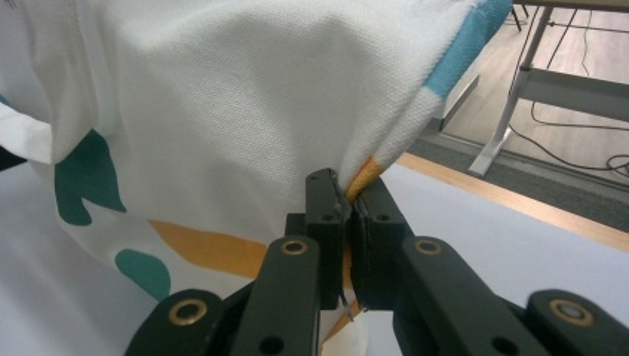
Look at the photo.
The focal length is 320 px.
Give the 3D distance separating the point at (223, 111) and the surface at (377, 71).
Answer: approx. 2.1 in
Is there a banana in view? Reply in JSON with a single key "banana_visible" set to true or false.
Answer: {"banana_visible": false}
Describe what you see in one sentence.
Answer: A black gripper is pinching a piece of white fabric with teal, blue and orange patches above a white tabletop, with a desk frame and cables on the floor in the background.
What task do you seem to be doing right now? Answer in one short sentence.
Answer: I seem to be handling a piece of patterned fabric over a table.
